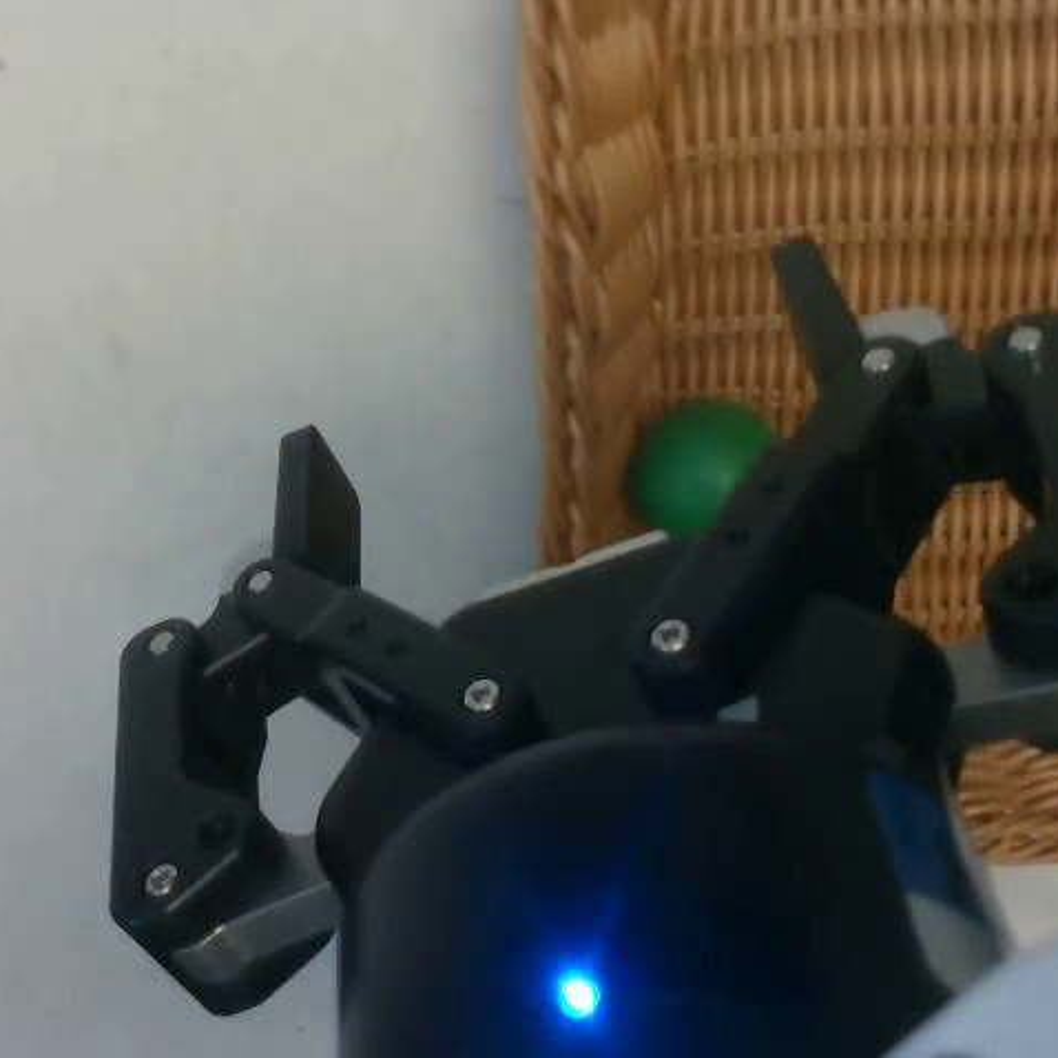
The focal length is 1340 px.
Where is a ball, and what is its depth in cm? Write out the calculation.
Pixel: (698, 468)
Edge pixels: (646, 521), (733, 404)
Size in the image = √((733 − 646)² + (521 − 404)²) = 146 px
Actual size ≈ 4.1 cm
Distance = focal length × actual size ÷ size in the image = 1340 × 4.1 ÷ 146 = 37.6 cm
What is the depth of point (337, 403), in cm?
41.7
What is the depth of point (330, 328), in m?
0.405
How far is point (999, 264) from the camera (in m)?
0.368
